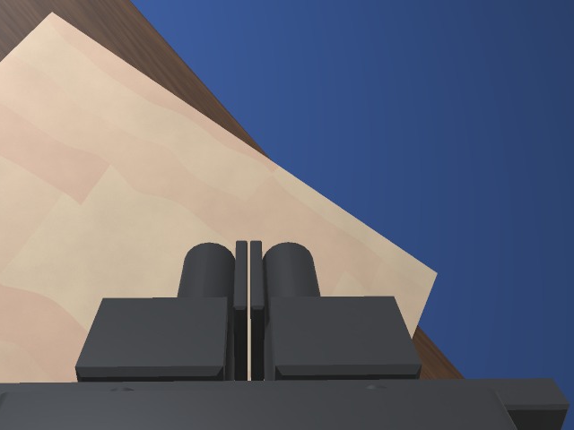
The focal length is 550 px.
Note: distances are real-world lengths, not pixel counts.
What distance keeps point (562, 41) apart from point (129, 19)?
6.092 feet

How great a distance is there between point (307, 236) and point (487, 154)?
1299 mm

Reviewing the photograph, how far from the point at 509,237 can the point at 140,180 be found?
1.345 m

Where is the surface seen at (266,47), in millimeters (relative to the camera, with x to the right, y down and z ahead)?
(-54, -446, 1479)

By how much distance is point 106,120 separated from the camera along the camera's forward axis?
456mm

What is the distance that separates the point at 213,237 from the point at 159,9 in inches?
43.86

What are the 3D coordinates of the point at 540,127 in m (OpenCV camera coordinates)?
(0.783, -0.271, 1.765)

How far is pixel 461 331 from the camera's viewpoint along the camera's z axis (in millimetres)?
1413

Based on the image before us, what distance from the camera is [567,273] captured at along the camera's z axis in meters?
1.606

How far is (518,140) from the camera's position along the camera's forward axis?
67.40 inches

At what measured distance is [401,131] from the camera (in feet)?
5.102

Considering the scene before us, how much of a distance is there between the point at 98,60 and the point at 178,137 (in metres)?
0.096

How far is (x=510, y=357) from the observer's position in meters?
1.441

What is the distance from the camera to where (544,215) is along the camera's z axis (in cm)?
164.8

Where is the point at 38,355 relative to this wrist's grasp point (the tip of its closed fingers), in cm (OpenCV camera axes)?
(-16.6, 8.4, 25.8)

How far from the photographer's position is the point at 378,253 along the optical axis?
512 mm

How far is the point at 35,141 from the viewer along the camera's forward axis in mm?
428

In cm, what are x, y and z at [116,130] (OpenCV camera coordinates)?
(-14.3, -7.1, 45.7)

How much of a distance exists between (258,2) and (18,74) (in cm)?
118.6
